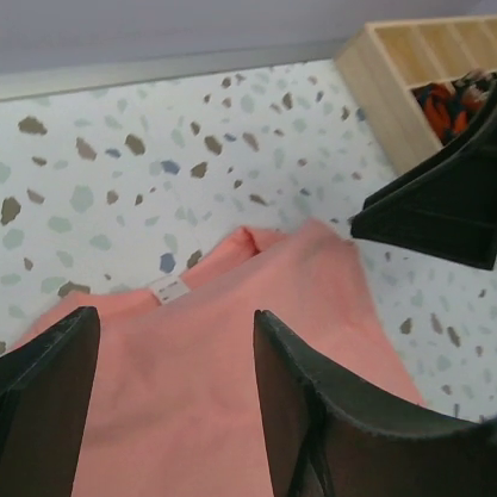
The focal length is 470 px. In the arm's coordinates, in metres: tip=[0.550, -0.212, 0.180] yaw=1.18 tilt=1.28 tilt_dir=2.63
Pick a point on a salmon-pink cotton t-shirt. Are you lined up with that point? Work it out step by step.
Salmon-pink cotton t-shirt: at (173, 453)
Where the gripper would land, going straight down: (83, 381)
Offset right in the image ~ 0.058 m
Offset up in the image ~ -0.041 m
Image right, in the arm's axes = (cos(yaw), sin(yaw)) = (cos(1.18), sin(1.18)) = (0.381, 0.925)
Image up, in the arm's axes = (-sin(yaw), cos(yaw)) = (-0.925, 0.381)
Move = offset right * image right + offset up * image up = 0.058 * (0.381, 0.925) + (-0.041) * (-0.925, 0.381) = (0.060, 0.038) m
New position = tip + move = (0.550, -0.212) + (0.060, 0.038) = (0.610, -0.174) m
Length of the move = sqrt(0.060**2 + 0.038**2) = 0.071 m
Lined up (within 0.02 m)? 0.071 >= 0.02, so no
